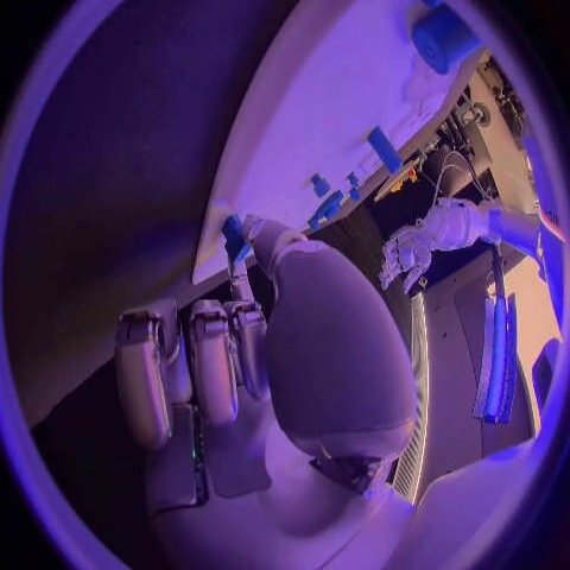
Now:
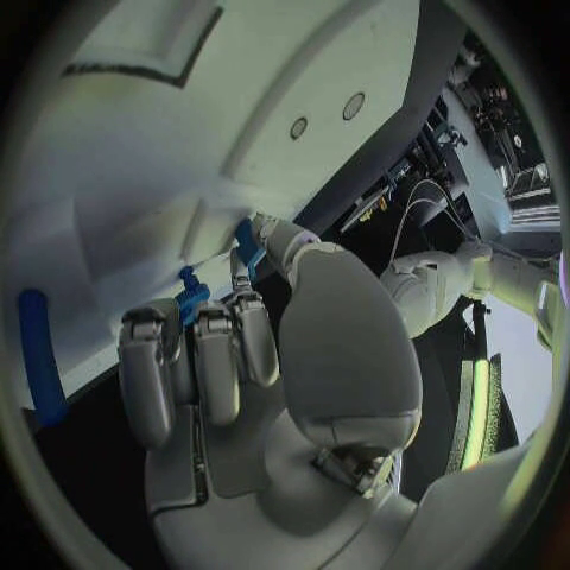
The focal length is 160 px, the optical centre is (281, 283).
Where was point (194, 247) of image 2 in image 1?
[368, 160]
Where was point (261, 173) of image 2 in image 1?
[396, 137]
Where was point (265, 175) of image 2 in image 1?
[395, 138]
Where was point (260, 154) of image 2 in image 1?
[400, 130]
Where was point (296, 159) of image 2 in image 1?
[403, 134]
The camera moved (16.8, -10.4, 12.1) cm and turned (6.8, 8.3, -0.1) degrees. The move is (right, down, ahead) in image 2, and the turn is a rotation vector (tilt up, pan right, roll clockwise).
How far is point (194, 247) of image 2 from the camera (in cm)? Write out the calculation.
In image 1: (368, 160)
Lens distortion: too large to triangulate
Depth ≈ 10.8 cm
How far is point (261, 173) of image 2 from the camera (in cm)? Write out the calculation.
In image 1: (396, 137)
Lens distortion: too large to triangulate
Depth ≈ 9.7 cm
